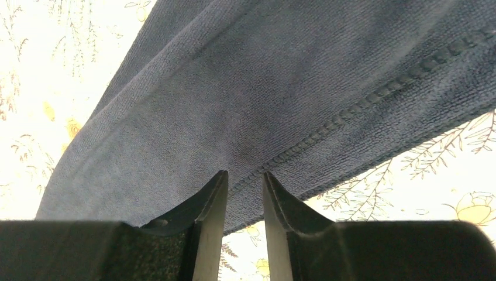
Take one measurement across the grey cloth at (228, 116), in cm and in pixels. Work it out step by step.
Actual span ≈ 25.1 cm
Edge pixels: (91, 116), (473, 116)
Span in the image = 473 - 91 = 382 px
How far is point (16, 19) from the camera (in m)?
0.209
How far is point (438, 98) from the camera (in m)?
0.105
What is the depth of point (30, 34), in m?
0.209
